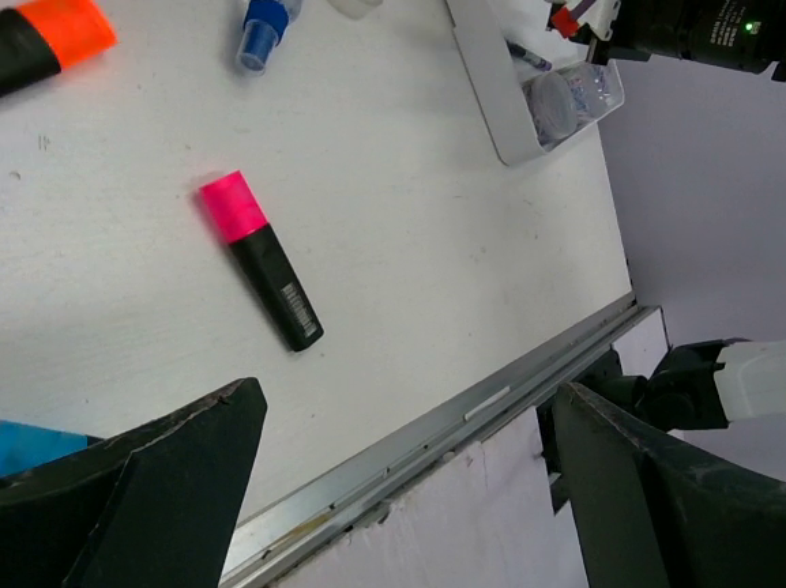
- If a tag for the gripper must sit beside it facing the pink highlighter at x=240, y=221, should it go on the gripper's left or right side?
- left
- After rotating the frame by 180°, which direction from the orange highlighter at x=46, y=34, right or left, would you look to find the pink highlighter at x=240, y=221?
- left
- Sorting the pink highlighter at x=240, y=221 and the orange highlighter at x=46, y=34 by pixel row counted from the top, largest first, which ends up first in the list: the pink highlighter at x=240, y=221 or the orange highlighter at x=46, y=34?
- the pink highlighter
